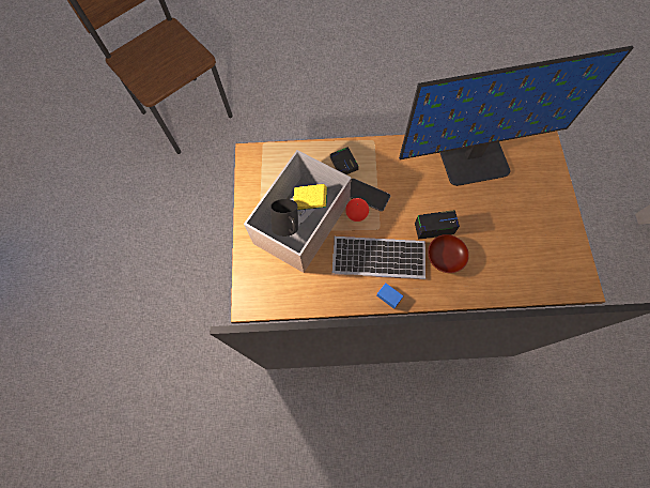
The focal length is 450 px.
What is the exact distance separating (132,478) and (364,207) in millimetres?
1641

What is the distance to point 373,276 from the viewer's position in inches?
56.80

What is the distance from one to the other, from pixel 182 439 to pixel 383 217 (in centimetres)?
142.4

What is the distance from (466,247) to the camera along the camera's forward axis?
1438 millimetres

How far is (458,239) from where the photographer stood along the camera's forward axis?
4.761 feet

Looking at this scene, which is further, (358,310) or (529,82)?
(358,310)

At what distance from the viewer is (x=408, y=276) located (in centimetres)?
143.0

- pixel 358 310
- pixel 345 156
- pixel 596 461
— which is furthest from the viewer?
pixel 596 461

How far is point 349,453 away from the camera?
2035mm

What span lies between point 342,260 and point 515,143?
777 mm

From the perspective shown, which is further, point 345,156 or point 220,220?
point 220,220

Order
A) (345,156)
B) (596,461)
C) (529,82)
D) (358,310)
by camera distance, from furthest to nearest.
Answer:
(596,461) → (345,156) → (358,310) → (529,82)

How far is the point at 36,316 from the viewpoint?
90.08 inches

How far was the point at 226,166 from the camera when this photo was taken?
2.58 meters

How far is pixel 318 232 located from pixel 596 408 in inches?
66.04

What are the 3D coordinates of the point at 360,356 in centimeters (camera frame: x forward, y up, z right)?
(186.4, -47.1, 15.0)

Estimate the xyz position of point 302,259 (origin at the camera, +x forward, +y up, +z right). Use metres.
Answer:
(1.339, -0.047, -0.069)

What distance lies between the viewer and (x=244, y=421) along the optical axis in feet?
6.86

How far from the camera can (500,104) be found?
50.50 inches

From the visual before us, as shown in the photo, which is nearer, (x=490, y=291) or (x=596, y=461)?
(x=490, y=291)

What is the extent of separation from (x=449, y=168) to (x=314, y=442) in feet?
4.47

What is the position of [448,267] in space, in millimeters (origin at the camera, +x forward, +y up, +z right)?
(1449, -75, 402)

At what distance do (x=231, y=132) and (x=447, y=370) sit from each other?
5.890 ft
